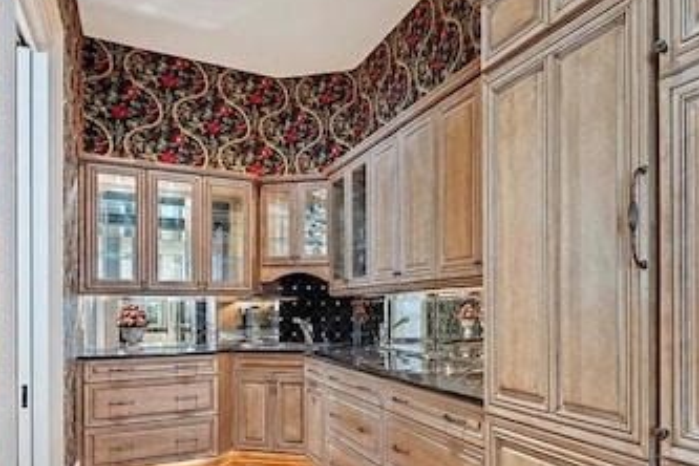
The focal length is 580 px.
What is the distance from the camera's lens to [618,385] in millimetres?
1321

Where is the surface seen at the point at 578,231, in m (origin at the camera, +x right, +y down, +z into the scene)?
(0.63, 0.00, 1.51)

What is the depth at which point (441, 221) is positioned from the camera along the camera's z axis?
9.73 ft

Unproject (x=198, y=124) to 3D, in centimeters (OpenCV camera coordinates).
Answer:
(-114, -81, 503)

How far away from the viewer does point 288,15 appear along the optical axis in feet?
13.5

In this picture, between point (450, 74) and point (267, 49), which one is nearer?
point (450, 74)

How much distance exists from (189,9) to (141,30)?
0.54 meters

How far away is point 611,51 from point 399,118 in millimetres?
2027

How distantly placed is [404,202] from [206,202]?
194cm

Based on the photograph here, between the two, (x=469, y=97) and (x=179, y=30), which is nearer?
(x=469, y=97)

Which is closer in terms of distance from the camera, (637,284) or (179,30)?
(637,284)

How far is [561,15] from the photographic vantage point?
165cm

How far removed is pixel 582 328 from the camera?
1.46 metres

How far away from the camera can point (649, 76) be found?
1.34 m

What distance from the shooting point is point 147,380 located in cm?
417

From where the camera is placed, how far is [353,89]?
196 inches

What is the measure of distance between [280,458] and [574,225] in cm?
339

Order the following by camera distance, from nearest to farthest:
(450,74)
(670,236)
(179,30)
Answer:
1. (670,236)
2. (450,74)
3. (179,30)

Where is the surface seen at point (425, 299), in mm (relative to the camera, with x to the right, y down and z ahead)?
(517, 448, 3813)

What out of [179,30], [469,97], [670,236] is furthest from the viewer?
[179,30]

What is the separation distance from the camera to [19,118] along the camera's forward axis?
296cm

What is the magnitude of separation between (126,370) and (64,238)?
1209 millimetres

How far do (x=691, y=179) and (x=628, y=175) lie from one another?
0.18 m
